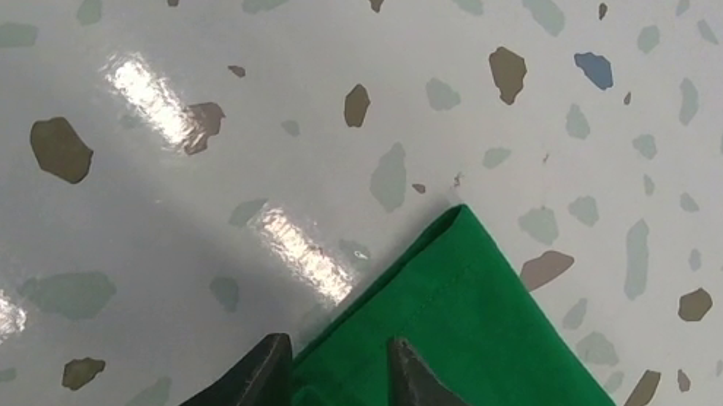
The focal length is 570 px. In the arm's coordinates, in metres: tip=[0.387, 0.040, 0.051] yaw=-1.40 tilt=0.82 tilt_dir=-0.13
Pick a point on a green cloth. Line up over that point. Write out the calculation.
Green cloth: at (452, 295)
Spot straight below the gripper: (304, 322)
Gap right in the picture: about 0.052 m
Gap up in the picture: about 0.007 m
Picture right, in the arm's axes = (cos(yaw), sin(yaw)) = (cos(-1.40), sin(-1.40)) = (0.170, -0.985)
Picture up, in the arm's axes = (-sin(yaw), cos(yaw)) = (0.985, 0.170)
Move = gap right * picture right + gap up * picture up = 0.052 * (0.170, -0.985) + 0.007 * (0.985, 0.170) = (0.016, -0.050) m
Target = tip + move = (0.387, 0.040) + (0.016, -0.050) = (0.403, -0.010) m
Distance to move = sqrt(0.016^2 + (-0.050)^2) = 0.052 m
Lined up before moving (within 0.02 m)? 0.052 >= 0.02, so no
